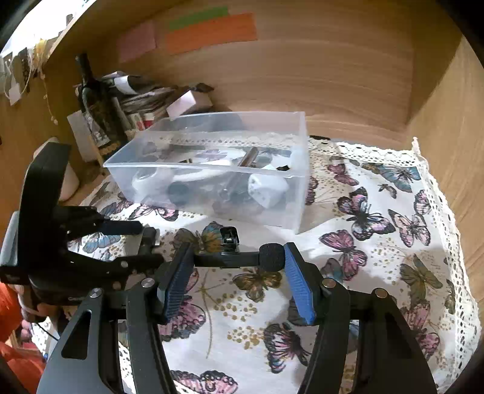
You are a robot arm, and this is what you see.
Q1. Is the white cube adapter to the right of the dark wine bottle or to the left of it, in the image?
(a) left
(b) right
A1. (b) right

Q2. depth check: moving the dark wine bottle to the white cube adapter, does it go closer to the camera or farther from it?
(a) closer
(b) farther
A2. (a) closer

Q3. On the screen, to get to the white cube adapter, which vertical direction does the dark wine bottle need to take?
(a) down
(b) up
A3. (a) down

